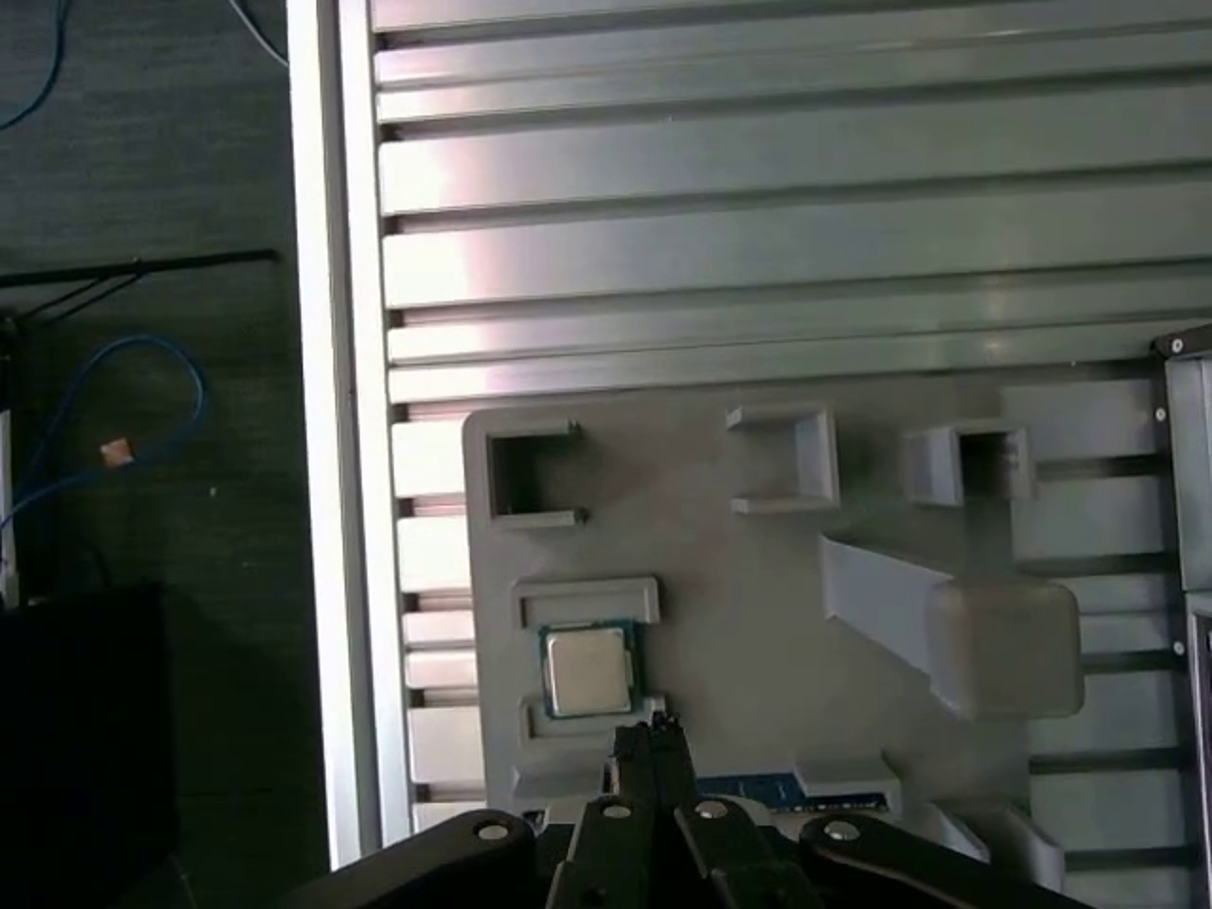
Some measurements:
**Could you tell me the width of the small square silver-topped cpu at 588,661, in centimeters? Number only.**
3.4

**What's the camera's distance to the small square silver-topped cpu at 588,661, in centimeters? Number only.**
29.0

